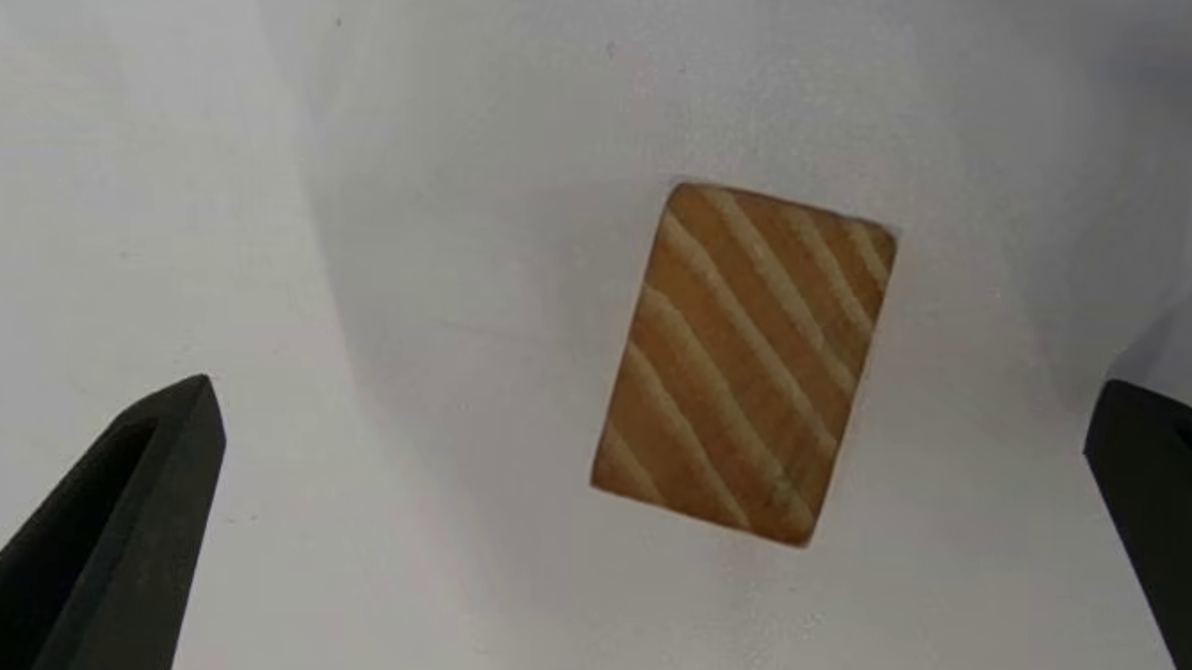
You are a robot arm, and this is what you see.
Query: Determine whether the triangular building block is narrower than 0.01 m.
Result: no
